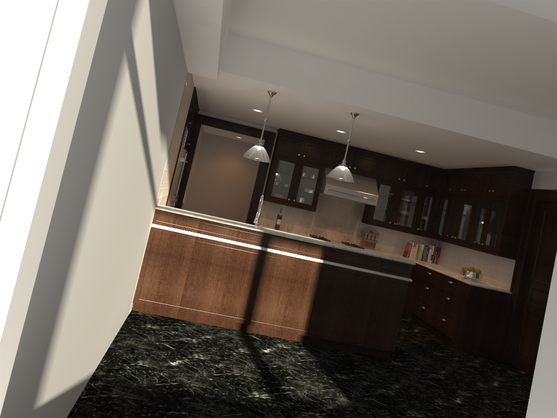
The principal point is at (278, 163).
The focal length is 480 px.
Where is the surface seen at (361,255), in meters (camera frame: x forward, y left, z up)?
(5.19, -0.90, -0.99)

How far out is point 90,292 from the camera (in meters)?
2.50

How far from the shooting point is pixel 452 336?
6.58 meters

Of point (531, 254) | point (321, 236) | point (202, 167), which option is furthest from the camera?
point (202, 167)

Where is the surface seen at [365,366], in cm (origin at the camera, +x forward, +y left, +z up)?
(482, -88, -204)

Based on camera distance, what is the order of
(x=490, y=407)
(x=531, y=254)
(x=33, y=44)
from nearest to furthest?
(x=33, y=44), (x=490, y=407), (x=531, y=254)

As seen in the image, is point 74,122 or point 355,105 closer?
point 74,122

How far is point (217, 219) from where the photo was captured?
5.02 metres

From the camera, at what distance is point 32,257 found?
45.6 inches

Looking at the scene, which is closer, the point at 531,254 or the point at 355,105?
the point at 355,105

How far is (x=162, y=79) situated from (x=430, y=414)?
11.2 ft

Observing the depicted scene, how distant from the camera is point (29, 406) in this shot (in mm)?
1843

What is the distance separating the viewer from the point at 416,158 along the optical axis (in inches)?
317

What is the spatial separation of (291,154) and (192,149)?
1690 millimetres

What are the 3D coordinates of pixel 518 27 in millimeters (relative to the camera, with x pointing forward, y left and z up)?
(3379, -1686, 957)

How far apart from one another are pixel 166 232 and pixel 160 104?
6.13 ft

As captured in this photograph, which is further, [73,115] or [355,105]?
[355,105]

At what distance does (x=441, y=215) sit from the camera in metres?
8.28

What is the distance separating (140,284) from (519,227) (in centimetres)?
502

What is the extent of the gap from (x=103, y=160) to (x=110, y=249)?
0.89m

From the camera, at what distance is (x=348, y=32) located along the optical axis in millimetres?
4201

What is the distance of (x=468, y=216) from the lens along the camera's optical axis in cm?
747

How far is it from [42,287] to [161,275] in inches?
132
